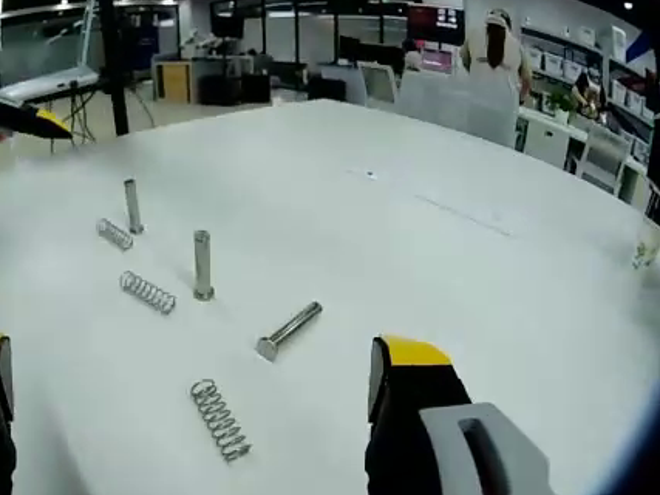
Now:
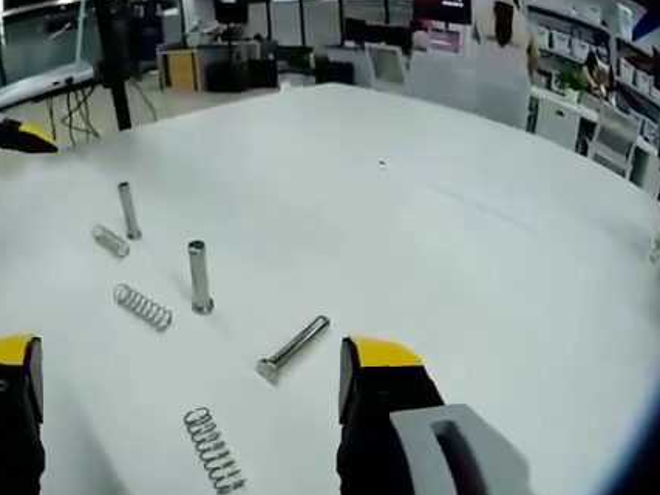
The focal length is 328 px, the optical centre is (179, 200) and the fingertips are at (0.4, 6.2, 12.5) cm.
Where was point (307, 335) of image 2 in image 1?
[303, 317]
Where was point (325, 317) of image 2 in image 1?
[318, 303]
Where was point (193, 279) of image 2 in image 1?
[197, 267]
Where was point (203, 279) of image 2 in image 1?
[206, 267]
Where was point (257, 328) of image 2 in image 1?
[256, 311]
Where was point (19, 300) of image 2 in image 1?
[28, 286]
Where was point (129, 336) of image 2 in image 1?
[134, 319]
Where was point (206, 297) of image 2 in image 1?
[207, 285]
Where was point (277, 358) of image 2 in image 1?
[276, 337]
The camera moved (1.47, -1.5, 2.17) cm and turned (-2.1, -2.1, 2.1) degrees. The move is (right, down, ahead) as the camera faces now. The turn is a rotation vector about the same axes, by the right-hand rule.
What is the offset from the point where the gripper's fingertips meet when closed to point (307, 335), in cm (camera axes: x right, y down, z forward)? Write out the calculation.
Match in image 1: (303, 317)
Lens distortion: too large to triangulate
Depth by eye ≈ 19.1 cm
Right of the camera ≈ 8.4 cm
Down from the camera ≈ 8.9 cm
Offset = (right, down, depth) - fingertips = (8.4, 8.9, 19.1) - (0.4, 6.2, 12.5) = (8.0, 2.7, 6.6) cm
Between the fingers? no
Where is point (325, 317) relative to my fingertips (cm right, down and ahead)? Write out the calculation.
Match in image 1: (318, 303)
Lens distortion: too large to triangulate
Depth by eye ≈ 19.9 cm
Right of the camera ≈ 10.0 cm
Down from the camera ≈ 8.1 cm
Offset = (right, down, depth) - fingertips = (10.0, 8.1, 19.9) - (0.4, 6.2, 12.5) = (9.6, 1.9, 7.4) cm
Between the fingers? no
